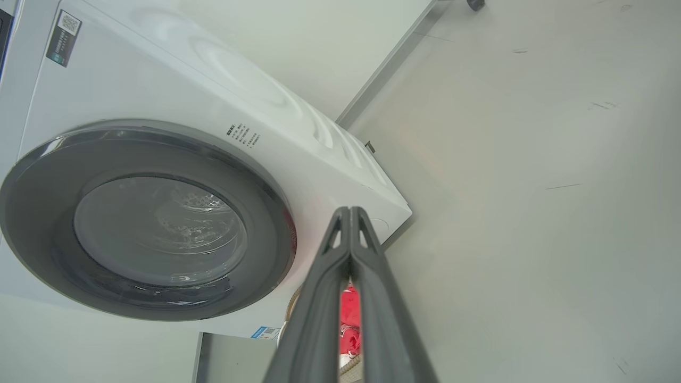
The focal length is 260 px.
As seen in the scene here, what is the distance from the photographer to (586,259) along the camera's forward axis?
351mm

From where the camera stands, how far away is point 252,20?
77.8cm

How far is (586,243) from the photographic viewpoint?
14.12 inches

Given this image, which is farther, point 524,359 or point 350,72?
point 350,72

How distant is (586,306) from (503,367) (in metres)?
0.142

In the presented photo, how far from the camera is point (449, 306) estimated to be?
475 mm

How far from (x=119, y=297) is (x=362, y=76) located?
929 millimetres

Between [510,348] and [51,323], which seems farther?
[51,323]

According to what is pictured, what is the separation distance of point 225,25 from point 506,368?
1.013 m

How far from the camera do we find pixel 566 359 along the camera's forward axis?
1.042 feet

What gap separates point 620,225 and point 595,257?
5.5 cm

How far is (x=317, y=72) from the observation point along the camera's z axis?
3.005 feet

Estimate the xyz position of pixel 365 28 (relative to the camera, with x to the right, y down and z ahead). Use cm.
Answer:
(9.0, -53.3, 85.6)

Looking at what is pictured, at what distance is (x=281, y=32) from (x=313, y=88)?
0.202 meters

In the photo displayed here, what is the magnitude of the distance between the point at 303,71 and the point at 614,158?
83.8 cm

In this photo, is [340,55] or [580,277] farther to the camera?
[340,55]

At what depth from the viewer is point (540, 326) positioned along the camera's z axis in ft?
1.171

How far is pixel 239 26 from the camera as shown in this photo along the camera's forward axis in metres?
0.771

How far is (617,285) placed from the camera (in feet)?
1.025

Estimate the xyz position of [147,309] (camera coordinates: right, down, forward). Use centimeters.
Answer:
(-37.7, 23.7, 50.6)

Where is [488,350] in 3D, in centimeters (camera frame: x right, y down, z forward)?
(23.2, 24.7, 39.4)
